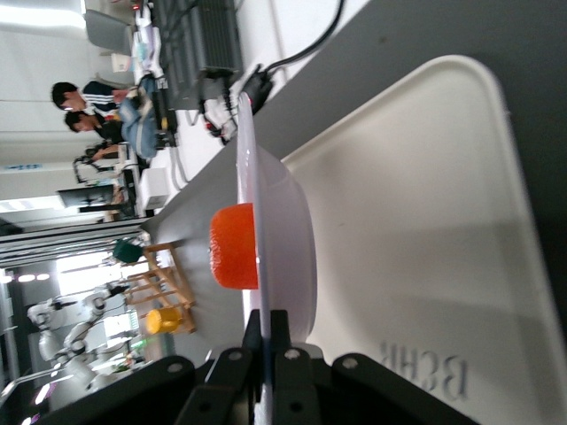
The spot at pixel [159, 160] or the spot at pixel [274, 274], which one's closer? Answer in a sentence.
The spot at pixel [274, 274] is nearer.
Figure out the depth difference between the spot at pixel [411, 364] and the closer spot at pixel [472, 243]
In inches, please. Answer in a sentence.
The spot at pixel [411, 364] is farther by 2.1 inches.
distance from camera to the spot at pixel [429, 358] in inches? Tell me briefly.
Around 9.6 inches.
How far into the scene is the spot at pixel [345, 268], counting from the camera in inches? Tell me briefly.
Roughly 12.3 inches.
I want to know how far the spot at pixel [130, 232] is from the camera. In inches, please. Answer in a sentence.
It's about 56.2 inches away.
